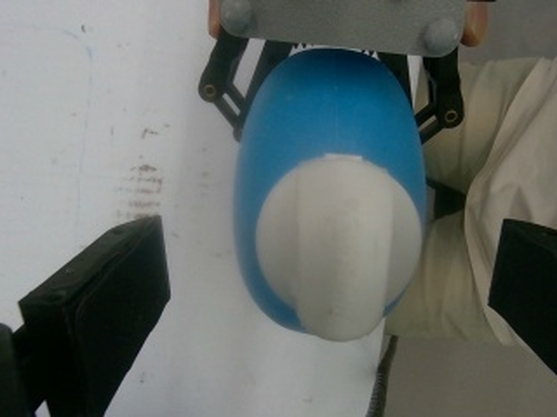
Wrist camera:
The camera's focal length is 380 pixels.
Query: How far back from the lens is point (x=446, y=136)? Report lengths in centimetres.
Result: 48.1 centimetres
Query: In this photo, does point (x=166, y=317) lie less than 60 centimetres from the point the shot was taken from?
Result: yes
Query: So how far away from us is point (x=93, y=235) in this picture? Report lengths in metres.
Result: 0.371 metres
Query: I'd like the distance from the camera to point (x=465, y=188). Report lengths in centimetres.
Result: 52.1 centimetres
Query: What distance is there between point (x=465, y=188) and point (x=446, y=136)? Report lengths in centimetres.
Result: 8.9 centimetres
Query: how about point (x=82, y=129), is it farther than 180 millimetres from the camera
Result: yes
